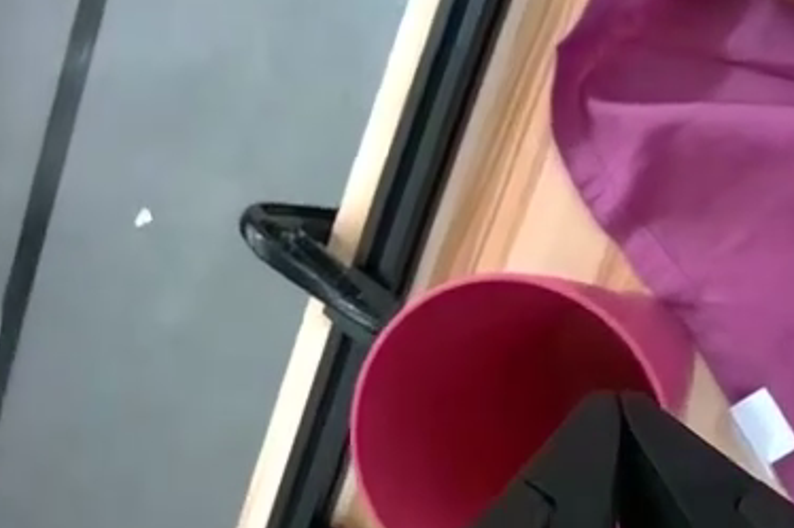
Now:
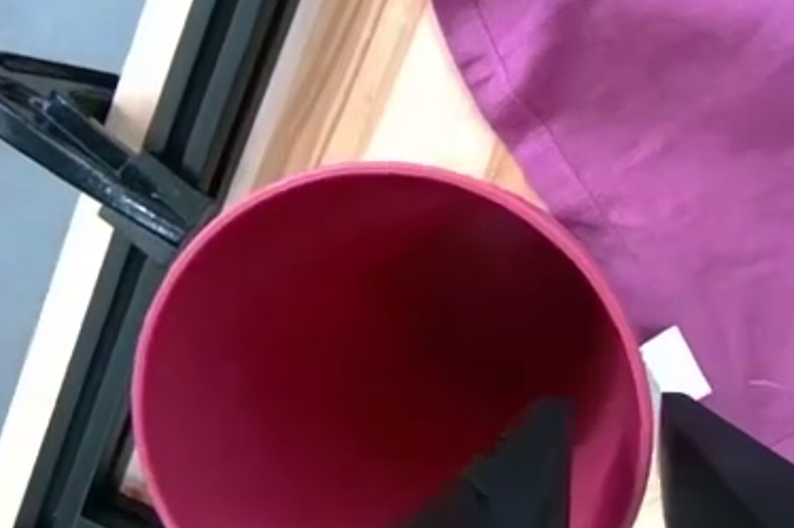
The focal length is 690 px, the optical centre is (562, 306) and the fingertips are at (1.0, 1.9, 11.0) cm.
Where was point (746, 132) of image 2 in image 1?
out of view
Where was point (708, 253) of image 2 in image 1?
[788, 324]
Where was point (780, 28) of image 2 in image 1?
out of view
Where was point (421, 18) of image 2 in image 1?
[547, 151]
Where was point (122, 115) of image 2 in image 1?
[338, 239]
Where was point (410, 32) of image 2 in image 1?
[541, 161]
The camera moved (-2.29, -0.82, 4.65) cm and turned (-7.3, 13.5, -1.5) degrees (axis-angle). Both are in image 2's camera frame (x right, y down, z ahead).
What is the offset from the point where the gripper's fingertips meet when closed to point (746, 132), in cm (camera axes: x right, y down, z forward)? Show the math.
In image 1: out of view, so can't triangulate
Depth by eye: about 20.0 cm
Right of the camera = (x - centre x) * depth / focal length = (746 - 562) * 20.0 / 690 = 5.3 cm
Down from the camera = (y - centre y) * depth / focal length = (132 - 306) * 20.0 / 690 = -5.0 cm
From the fingertips = (right, down, depth) - fingertips = (5.3, -5.0, 20.0) - (1.0, 1.9, 11.0) = (4.3, -6.9, 9.0) cm
Between the fingers? no
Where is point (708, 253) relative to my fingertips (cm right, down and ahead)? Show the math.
In image 1: (788, 324)
Lens distortion: small
Corrected for the turn = (788, 324) rotated by (7.3, -13.5, 1.5) degrees = (619, 240)
Disparity in x = 619 - 708 = -89 px
Pixels from centre = 619 - 562 = 57 px
Depth = (focal length * move right - pixels from centre * move ahead) / disparity = (690 * (-2.29) - 57 * 4.65) / (-89) = (-1580.1 - 265.05) / (-89) = -1845.15 / (-89) = 20.7 cm
Right of the camera = (x - centre x) * depth / focal length = (708 - 562) * 20.7 / 690 = 4.4 cm
Down from the camera = (y - centre y) * depth / focal length = (253 - 306) * 20.7 / 690 = -1.6 cm
From the fingertips = (right, down, depth) - fingertips = (4.4, -1.6, 20.7) - (1.0, 1.9, 11.0) = (3.4, -3.5, 9.7) cm
Between the fingers? no
